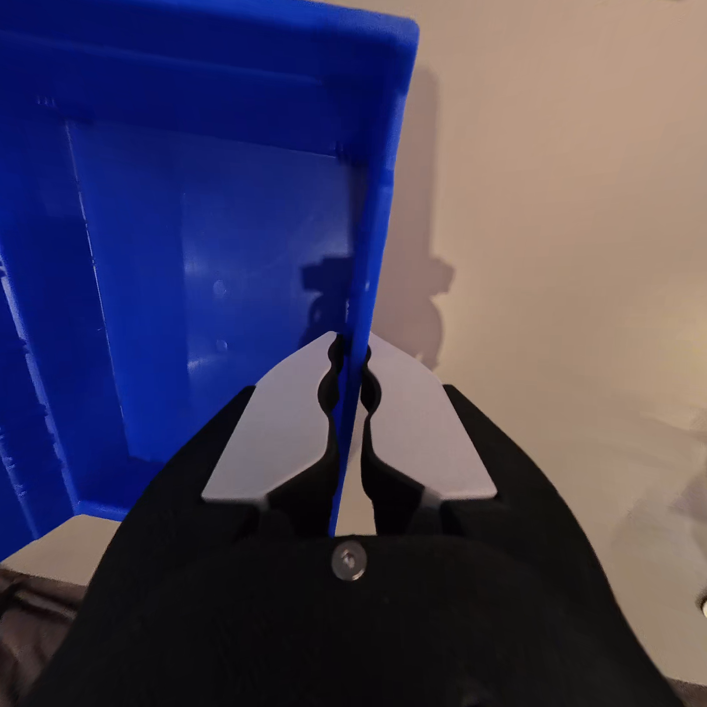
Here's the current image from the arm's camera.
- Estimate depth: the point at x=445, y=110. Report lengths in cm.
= 16.0
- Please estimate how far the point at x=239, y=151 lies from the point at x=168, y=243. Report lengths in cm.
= 7.5
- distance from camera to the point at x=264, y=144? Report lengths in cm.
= 16.8
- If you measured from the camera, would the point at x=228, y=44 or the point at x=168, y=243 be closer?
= point at x=228, y=44
